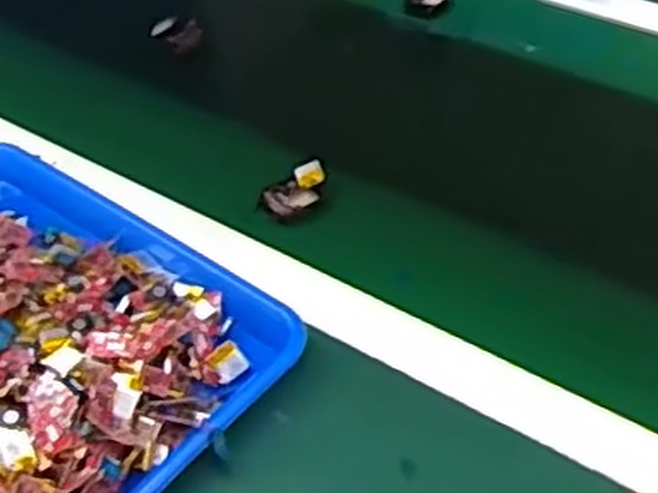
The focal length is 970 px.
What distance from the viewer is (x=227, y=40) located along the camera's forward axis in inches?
75.83

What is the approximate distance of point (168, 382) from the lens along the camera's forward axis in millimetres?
569

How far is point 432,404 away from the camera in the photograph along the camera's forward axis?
22.03 inches

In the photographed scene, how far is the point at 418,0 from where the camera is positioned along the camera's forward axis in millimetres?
881

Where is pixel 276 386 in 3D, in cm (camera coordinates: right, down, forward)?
(-3.1, 8.2, 56.7)

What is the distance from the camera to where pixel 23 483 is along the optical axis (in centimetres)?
51.1

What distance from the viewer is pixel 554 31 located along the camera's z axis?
970 millimetres

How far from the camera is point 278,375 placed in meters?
0.568

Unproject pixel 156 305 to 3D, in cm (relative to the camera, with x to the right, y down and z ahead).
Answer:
(-10.9, 3.7, 61.5)

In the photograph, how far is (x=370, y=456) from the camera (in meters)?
0.547

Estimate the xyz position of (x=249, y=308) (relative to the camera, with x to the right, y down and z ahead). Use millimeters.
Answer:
(-50, 39, 602)

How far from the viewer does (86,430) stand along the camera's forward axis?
53.1cm
